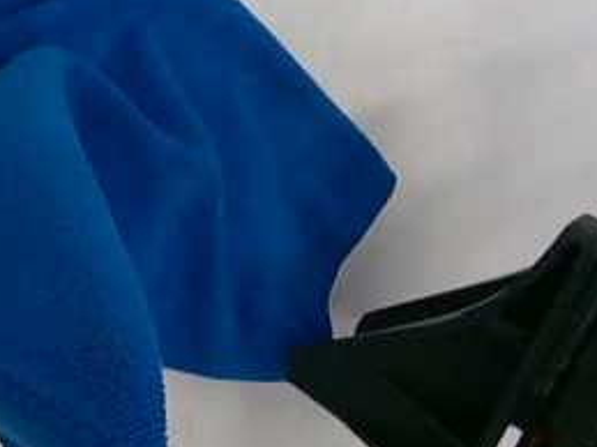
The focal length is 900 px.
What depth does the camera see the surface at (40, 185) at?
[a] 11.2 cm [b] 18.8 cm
b
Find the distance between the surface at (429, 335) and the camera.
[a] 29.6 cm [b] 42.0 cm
a
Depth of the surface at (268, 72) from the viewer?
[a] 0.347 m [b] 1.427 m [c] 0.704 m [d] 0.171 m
a
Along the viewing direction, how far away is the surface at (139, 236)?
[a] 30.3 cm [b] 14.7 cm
a
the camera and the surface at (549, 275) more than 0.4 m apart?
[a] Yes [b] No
b
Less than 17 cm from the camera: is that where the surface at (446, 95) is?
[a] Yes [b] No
b
